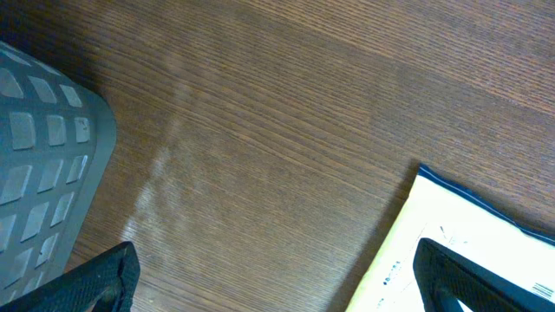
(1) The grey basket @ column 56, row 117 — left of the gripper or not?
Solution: Yes.
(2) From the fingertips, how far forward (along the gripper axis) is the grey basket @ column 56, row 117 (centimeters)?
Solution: 9.7 centimeters.
